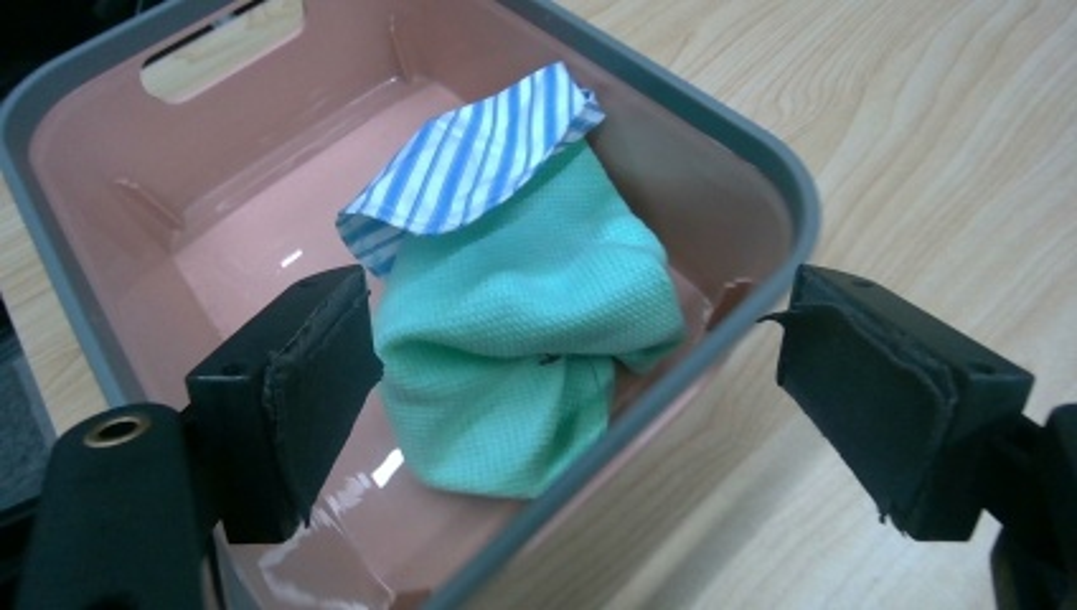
Input: how long is the thing, the blue-and-white striped cloth located at (x=476, y=151)
(A) 158 mm
(B) 104 mm
Output: B
